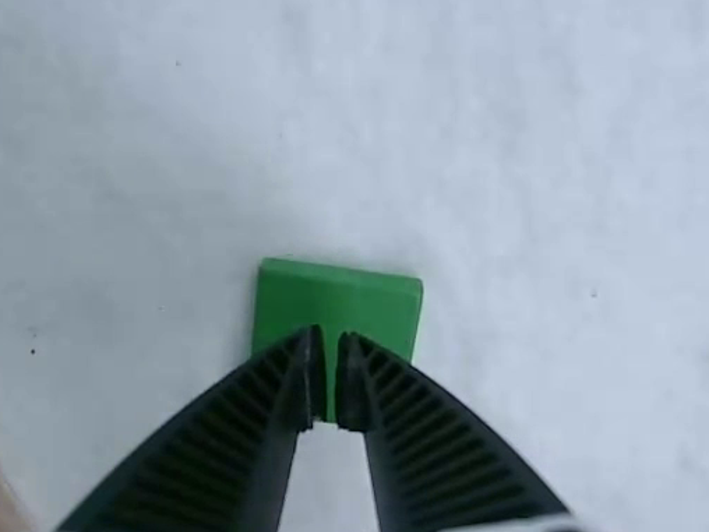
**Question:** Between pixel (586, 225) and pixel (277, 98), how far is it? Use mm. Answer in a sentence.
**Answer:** A straight line from pixel (277, 98) to pixel (586, 225) would be 71 millimeters long.

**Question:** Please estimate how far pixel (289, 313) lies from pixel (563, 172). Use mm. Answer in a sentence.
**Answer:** The 3D distance between pixel (289, 313) and pixel (563, 172) comes to 66 millimeters.

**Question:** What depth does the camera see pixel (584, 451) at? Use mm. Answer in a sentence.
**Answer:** As far as I can tell, pixel (584, 451) is 150 millimeters from the camera.

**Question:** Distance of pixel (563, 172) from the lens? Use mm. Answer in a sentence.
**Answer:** The distance from the camera to pixel (563, 172) comes out to 133 millimeters.

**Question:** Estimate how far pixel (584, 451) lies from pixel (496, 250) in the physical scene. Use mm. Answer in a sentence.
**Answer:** The direct distance between pixel (496, 250) and pixel (584, 451) works out to 55 millimeters.

